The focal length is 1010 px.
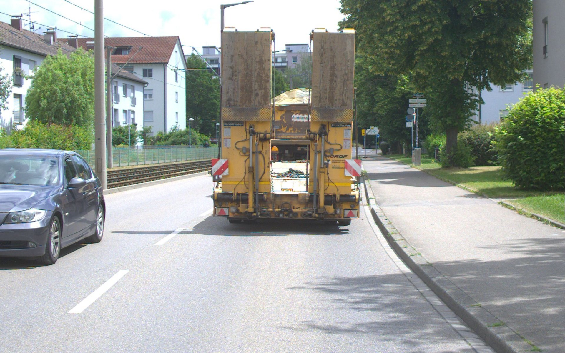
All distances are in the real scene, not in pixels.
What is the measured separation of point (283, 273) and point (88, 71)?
196ft

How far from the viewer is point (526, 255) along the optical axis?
41.4ft

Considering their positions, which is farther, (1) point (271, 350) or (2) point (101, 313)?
(2) point (101, 313)

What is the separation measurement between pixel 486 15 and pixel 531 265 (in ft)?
116

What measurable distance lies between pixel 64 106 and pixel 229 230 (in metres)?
53.2

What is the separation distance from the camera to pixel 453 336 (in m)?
8.16

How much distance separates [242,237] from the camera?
16367 mm

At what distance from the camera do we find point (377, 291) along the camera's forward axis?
10582mm

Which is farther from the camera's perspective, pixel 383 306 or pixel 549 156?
pixel 549 156

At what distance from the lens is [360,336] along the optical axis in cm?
806

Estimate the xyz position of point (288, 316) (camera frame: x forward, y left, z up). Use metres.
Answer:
(8.95, -0.07, -1.26)

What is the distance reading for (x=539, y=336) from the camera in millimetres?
7611

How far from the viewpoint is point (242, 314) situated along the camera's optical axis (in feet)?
30.0

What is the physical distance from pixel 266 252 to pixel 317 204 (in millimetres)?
3101

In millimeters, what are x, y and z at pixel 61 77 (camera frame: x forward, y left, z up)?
(69560, 15105, 6543)

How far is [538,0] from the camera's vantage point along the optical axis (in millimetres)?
43615

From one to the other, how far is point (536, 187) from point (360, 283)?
15.8m

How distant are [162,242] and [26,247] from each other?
2973 mm

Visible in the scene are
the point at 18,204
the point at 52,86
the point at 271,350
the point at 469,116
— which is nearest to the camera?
the point at 271,350

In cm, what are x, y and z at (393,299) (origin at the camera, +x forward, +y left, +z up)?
(1014, -113, -126)

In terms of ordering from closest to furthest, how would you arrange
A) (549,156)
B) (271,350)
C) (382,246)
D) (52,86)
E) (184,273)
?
(271,350)
(184,273)
(382,246)
(549,156)
(52,86)

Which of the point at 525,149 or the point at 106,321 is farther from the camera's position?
the point at 525,149

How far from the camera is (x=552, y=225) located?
16.5 m
